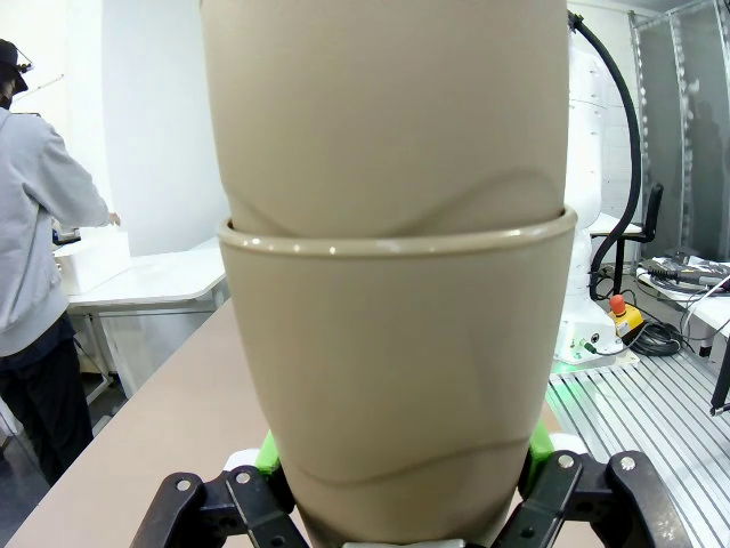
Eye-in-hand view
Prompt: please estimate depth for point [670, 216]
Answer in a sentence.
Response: Looking through the camera, point [670, 216] is about 315.4 cm away.

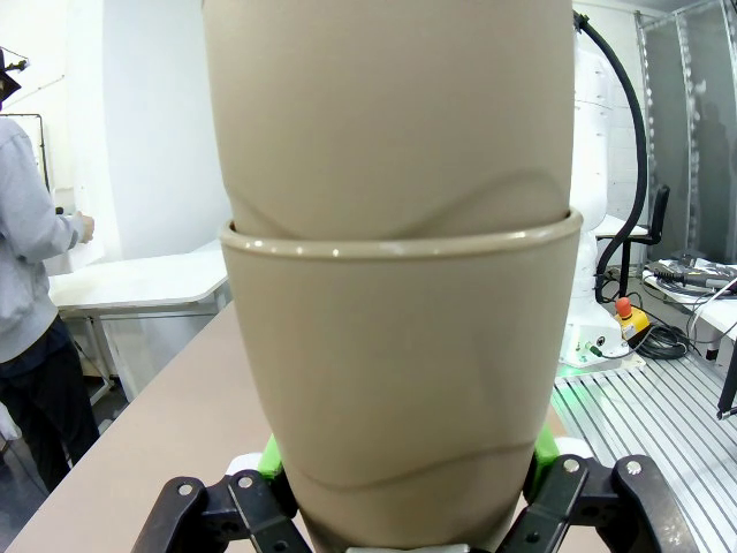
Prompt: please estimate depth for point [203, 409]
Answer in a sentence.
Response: Looking through the camera, point [203, 409] is about 54.3 cm away.

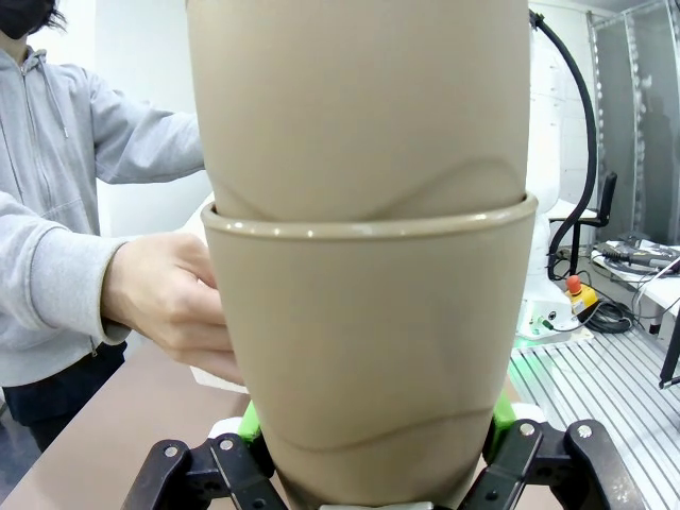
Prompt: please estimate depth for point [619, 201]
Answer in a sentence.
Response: Looking through the camera, point [619, 201] is about 321.7 cm away.

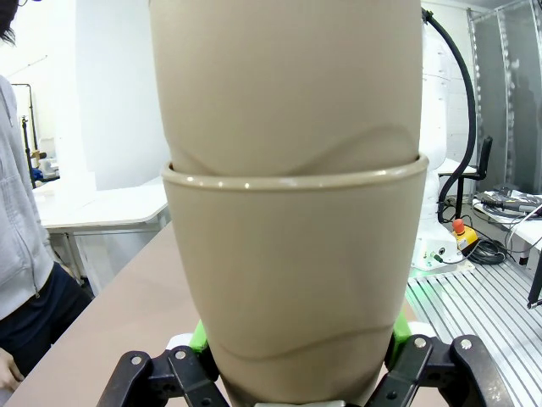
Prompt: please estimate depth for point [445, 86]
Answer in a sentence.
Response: Looking through the camera, point [445, 86] is about 62.7 cm away.

